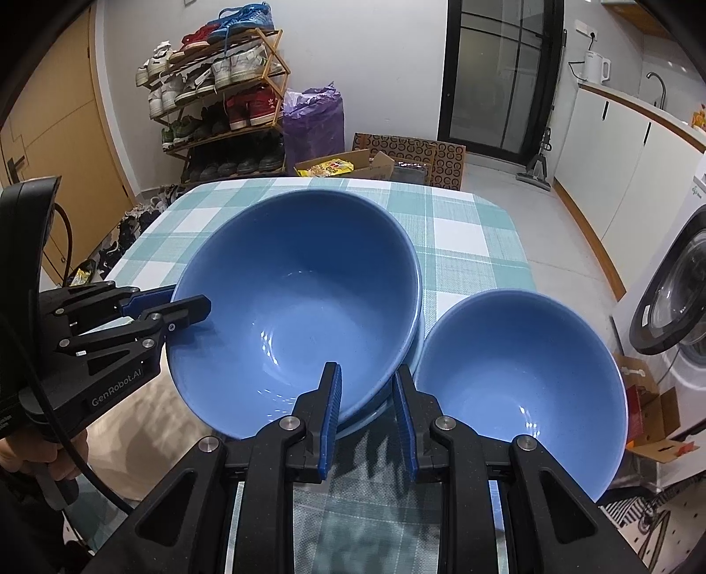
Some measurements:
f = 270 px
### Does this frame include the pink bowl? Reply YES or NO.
NO

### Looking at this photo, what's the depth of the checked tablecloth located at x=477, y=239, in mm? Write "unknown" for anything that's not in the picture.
354 millimetres

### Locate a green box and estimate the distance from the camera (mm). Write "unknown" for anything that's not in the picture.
unknown

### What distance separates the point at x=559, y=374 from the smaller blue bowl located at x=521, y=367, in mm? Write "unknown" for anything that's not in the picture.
37 millimetres

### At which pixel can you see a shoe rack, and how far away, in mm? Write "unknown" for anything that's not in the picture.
x=221, y=102, 812 millimetres

